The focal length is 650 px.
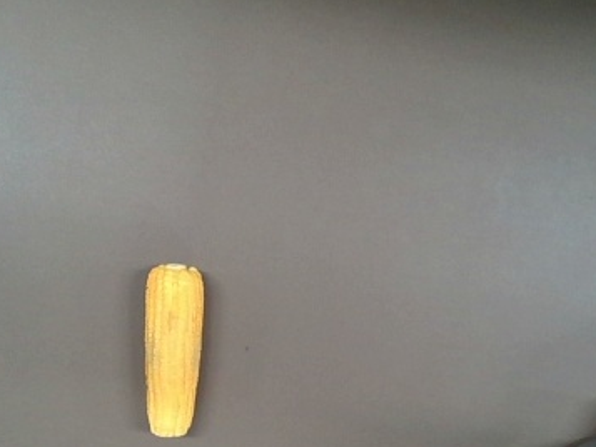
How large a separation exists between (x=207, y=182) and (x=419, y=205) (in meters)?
0.200

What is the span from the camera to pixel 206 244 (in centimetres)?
59.9

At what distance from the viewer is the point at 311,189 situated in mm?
612

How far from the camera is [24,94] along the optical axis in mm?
584

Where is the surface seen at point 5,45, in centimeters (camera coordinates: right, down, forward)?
(-26.5, -16.1, 58.3)

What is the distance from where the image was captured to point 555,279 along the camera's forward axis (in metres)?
0.636

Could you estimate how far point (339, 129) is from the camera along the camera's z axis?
61.6 centimetres

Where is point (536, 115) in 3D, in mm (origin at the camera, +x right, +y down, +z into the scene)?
(224, -100, 638)

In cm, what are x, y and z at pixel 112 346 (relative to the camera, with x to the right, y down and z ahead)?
(-17.4, 11.5, 58.7)

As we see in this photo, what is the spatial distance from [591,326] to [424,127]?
25.2 cm

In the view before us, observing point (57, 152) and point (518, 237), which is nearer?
point (57, 152)

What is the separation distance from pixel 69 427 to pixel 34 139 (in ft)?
0.889

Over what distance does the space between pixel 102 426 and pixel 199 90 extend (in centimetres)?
32.6

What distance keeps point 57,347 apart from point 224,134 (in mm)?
253

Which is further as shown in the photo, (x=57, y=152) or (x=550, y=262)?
(x=550, y=262)

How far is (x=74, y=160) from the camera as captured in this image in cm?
58.7

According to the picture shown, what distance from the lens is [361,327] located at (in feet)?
2.015

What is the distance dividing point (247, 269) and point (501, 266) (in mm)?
242

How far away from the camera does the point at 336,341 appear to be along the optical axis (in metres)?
0.611

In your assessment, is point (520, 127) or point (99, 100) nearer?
point (99, 100)

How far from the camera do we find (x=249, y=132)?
1.990 ft
